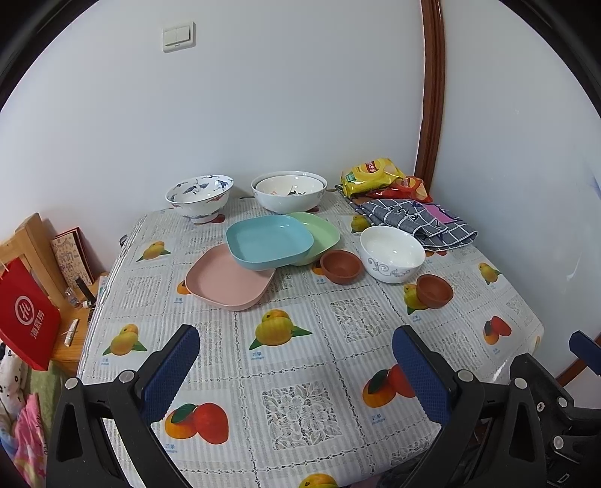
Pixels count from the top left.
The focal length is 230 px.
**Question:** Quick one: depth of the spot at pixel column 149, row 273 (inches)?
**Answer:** 15.7in

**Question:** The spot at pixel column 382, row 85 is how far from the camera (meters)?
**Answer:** 0.548m

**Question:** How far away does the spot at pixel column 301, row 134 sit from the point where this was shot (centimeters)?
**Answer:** 61.3cm

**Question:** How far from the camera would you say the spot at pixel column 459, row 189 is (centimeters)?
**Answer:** 62.0cm

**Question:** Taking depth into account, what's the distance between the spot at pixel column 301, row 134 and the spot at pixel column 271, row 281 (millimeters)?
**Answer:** 484mm

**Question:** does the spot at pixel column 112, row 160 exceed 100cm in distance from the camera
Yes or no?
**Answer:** No

